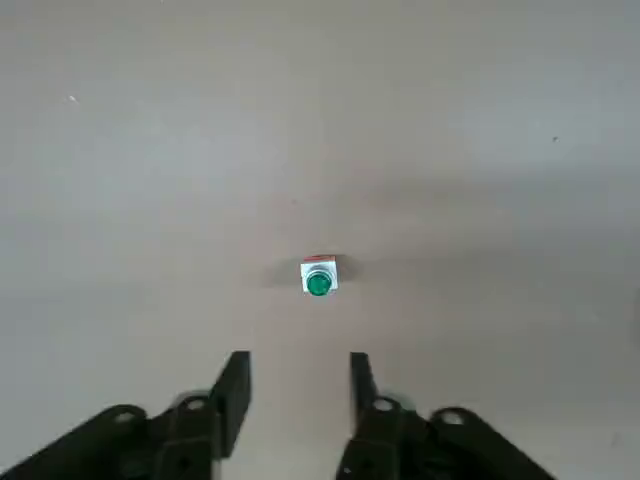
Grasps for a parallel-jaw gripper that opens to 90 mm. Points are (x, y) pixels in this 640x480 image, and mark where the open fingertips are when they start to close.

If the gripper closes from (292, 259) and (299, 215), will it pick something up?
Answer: No

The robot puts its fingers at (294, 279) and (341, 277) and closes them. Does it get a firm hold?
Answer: Yes

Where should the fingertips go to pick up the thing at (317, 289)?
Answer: [[292, 277], [343, 274]]

